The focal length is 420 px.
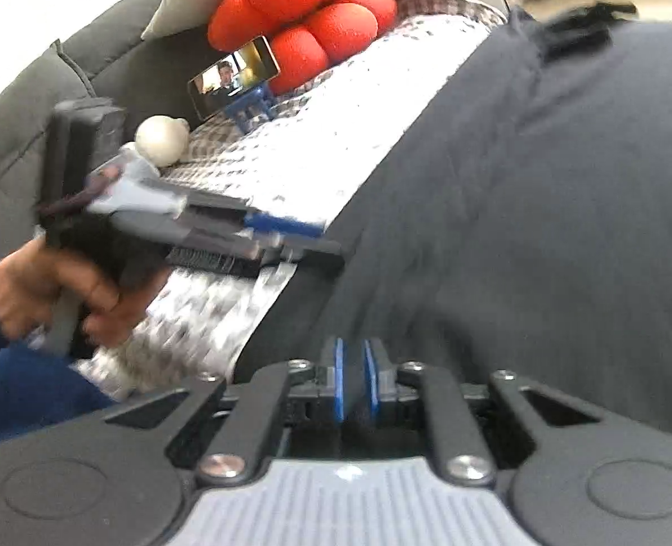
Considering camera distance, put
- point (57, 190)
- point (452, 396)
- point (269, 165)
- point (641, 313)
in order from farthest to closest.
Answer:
point (269, 165) → point (57, 190) → point (641, 313) → point (452, 396)

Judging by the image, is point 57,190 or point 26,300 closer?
point 57,190

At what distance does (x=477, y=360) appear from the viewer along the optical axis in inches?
6.98

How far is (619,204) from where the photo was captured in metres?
0.18

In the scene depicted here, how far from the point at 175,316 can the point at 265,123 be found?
0.40m

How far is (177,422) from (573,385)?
0.476 ft

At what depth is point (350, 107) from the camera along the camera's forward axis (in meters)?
0.45

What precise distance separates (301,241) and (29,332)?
23.0 centimetres

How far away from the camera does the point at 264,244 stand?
25.1 cm

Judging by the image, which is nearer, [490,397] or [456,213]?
[490,397]

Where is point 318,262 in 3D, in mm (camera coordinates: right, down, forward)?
(-11, -7, 268)

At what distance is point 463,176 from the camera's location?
0.27 metres

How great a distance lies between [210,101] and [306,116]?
0.24m

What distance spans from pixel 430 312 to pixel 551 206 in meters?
0.09

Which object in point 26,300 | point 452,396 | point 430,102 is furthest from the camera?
point 430,102

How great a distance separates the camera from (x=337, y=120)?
44.0 centimetres

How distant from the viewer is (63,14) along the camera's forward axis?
80.3 cm

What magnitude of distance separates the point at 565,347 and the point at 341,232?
17.6 cm

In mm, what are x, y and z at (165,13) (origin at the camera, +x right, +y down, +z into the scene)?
(-346, -511, 671)

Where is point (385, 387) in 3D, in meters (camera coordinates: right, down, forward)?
(0.012, 0.027, 0.097)

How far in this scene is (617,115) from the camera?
0.22 metres

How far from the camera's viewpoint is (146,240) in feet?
0.74
